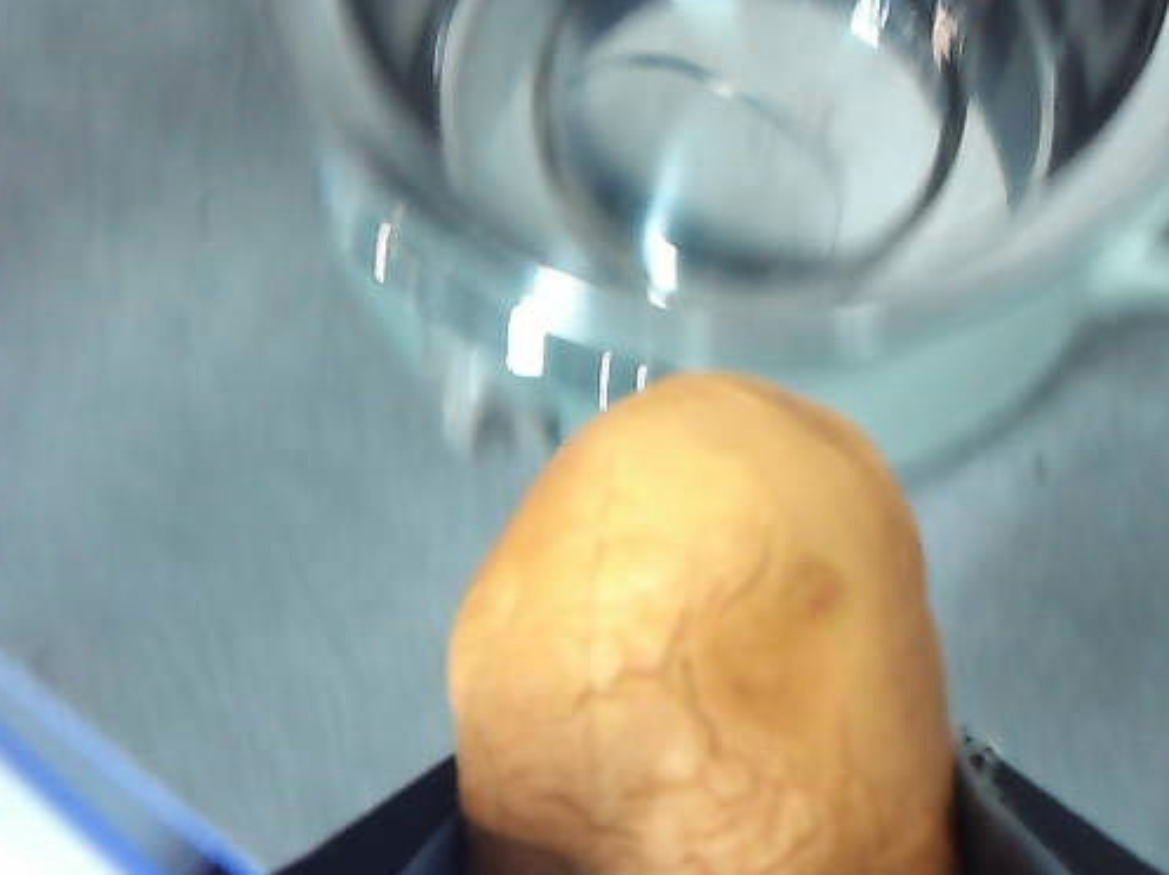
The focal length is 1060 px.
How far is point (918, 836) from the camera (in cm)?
10.3
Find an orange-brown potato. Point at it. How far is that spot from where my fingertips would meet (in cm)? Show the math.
Where the fingertips would meet: pixel (739, 763), depth: about 13.4 cm
Orange-brown potato: pixel (699, 692), depth: about 9.3 cm
Ahead = object depth - fingertip depth = 9.3 - 13.4 = -4.1 cm
Right of the fingertips: about -0.3 cm
Down from the fingertips: about -1.4 cm
Straight-line distance = sqrt(ahead^2 + right^2 + down^2) = sqrt((-4.1)^2 + (-0.3)^2 + (-1.4)^2) = 4.3 cm
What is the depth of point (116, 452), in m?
0.36
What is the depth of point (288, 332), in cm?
37.0
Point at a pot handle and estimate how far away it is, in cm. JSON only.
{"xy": [1153, 274], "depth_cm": 24.7}
